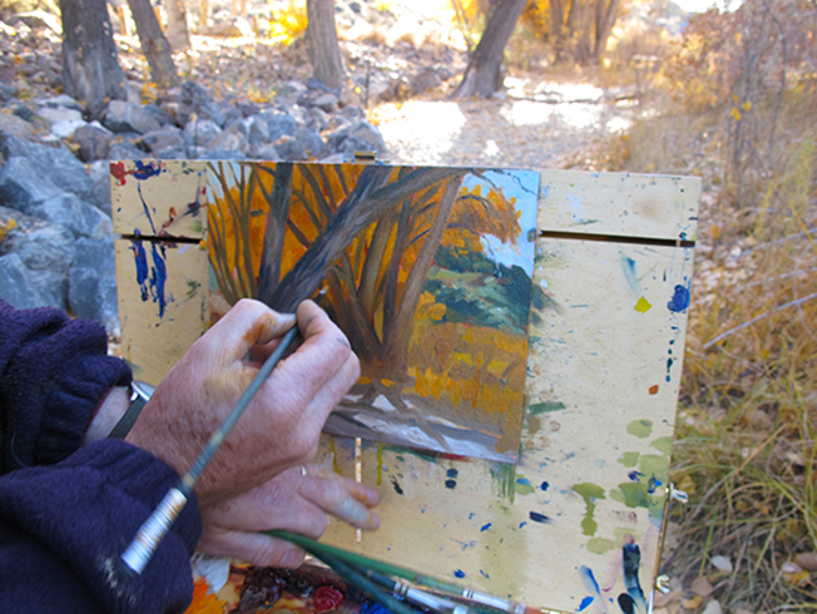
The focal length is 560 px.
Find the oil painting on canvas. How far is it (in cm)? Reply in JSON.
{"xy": [394, 287], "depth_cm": 41.3}
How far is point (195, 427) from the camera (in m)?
0.30
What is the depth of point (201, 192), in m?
0.46
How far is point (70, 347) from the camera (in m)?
0.36
